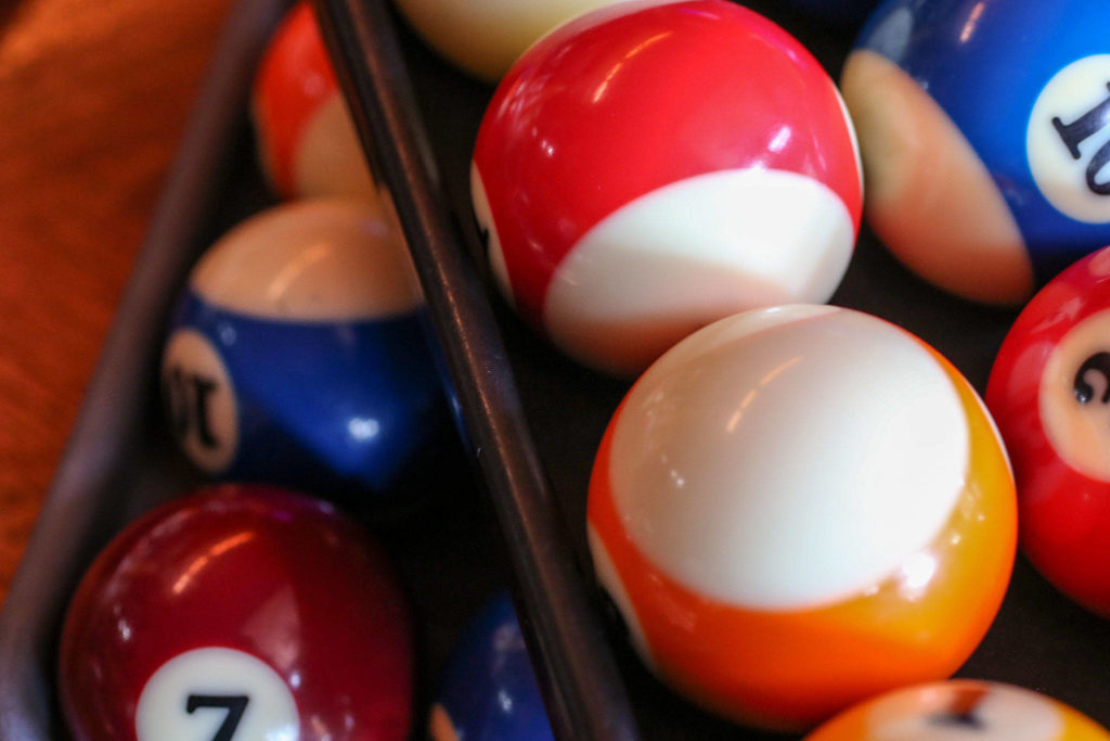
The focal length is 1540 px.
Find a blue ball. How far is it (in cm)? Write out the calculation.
Location: (307, 356)
Edges: (258, 216), (358, 492)
Apparent span = √((358 - 258)² + (492 - 216)²) = 294 px
Actual span ≈ 5.5 cm
Depth = focal length × actual span / apparent span = 1540 × 5.5 / 294 = 28.8 cm
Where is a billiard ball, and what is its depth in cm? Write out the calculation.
Location: (800, 514)
Edges: (591, 541), (1010, 488)
Apparent span = √((1010 - 591)² + (541 - 488)²) = 422 px
Actual span ≈ 5.8 cm
Depth = focal length × actual span / apparent span = 1540 × 5.8 / 422 = 21.2 cm
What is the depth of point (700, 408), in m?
0.212
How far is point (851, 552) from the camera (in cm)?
20.5
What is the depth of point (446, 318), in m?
0.239
